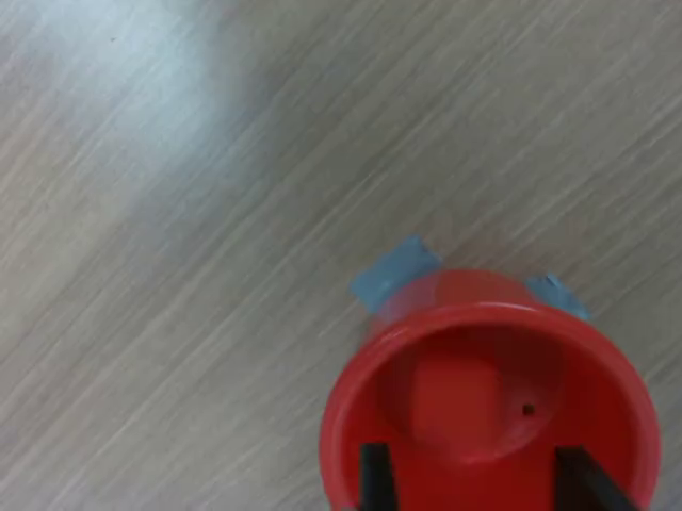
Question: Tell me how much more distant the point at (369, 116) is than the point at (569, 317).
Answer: 67 mm

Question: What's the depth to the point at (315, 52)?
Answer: 237 mm

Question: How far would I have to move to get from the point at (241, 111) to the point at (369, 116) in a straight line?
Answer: 48 mm

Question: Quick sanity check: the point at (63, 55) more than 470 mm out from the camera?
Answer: No

